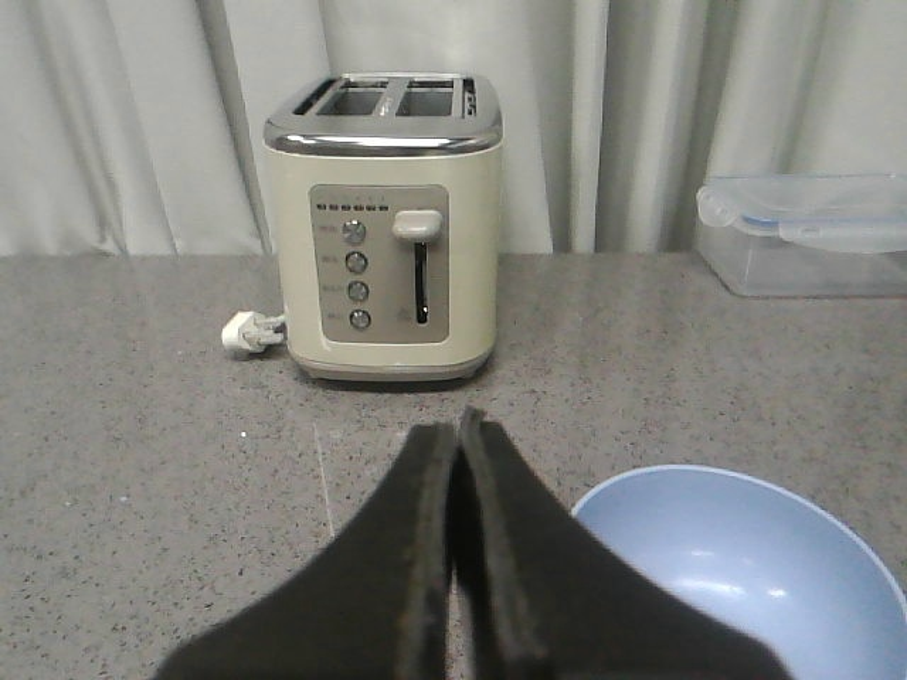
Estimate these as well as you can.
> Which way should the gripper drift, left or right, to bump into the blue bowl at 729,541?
Right
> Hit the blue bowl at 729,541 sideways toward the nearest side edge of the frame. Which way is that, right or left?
Right
